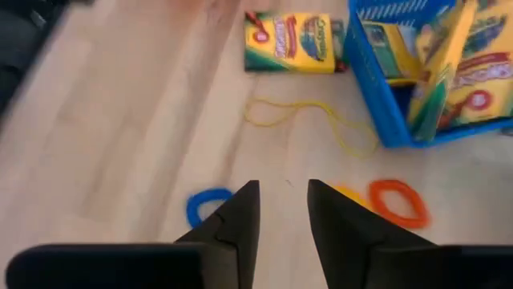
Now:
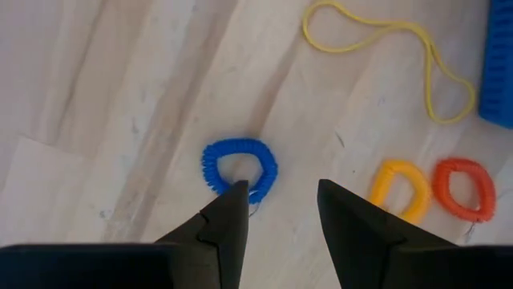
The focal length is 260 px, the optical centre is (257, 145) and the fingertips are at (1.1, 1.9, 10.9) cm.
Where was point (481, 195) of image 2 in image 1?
[415, 206]
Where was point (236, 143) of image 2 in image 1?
[210, 191]
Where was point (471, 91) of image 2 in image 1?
[371, 132]
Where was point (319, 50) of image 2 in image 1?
[258, 126]
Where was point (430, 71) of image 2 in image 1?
[336, 126]
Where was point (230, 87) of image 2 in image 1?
[202, 156]
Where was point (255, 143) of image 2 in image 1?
[224, 191]
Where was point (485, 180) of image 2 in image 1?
[413, 194]
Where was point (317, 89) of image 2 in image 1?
[262, 149]
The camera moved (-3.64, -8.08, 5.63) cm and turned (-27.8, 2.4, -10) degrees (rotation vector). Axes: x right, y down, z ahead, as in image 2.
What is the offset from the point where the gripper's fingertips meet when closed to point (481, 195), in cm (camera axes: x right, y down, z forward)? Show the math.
Match in image 1: (415, 206)
Lens distortion: small
With the camera's turn undone = (415, 206) rotated by (27.8, -2.4, 10) degrees = (396, 103)
Parallax in y = 103 − 195 = -92 px
Pixels from centre = 103 − 145 = -42 px
Depth = (focal length × move down − pixels from centre × move ahead) / parallax = (260 × (-8.08) − (-42) × 5.63) / (-92) = (-2100.8 − (-236.46)) / (-92) = -1864.34 / (-92) = 20.3 cm
Right of the camera ≈ 17.7 cm
Down from the camera ≈ 3.9 cm
Offset = (right, down, depth) − fingertips = (17.7, 3.9, 20.3) − (1.1, 1.9, 10.9) = (16.6, 2.0, 9.4) cm
Is that point where the fingertips would close? no
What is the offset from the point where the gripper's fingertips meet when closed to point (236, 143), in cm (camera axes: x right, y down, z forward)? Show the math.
Match in image 1: (210, 191)
Lens distortion: small
With the camera's turn undone = (210, 191) rotated by (27.8, -2.4, 10) degrees = (200, 52)
Parallax in y = 52 − 143 = -91 px
Pixels from centre = 52 − 145 = -93 px
Depth = (focal length × move down − pixels from centre × move ahead) / parallax = (260 × (-8.08) − (-93) × 5.63) / (-91) = (-2100.8 − (-523.59)) / (-91) = -1577.21 / (-91) = 17.3 cm
Right of the camera = (x − centre x) × depth / focal length = (236 − 257) × 17.3 / 260 = -1.4 cm
Down from the camera = (y − centre y) × depth / focal length = (143 − 145) × 17.3 / 260 = -0.1 cm
Offset = (right, down, depth) − fingertips = (-1.4, -0.1, 17.3) − (1.1, 1.9, 10.9) = (-2.5, -2.0, 6.4) cm
Is that point where the fingertips would close? no
